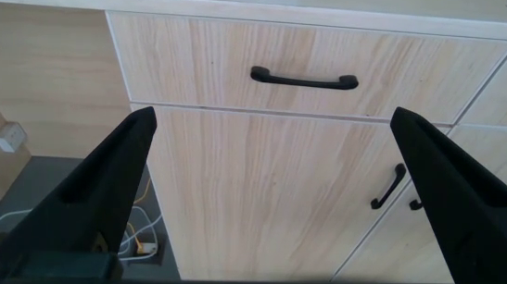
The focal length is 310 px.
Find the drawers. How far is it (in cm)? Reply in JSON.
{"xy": [234, 58], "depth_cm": 36.1}
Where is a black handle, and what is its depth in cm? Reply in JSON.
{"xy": [304, 82], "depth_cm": 37.2}
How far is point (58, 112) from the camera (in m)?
1.10
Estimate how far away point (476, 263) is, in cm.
8.0
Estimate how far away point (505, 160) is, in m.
0.53
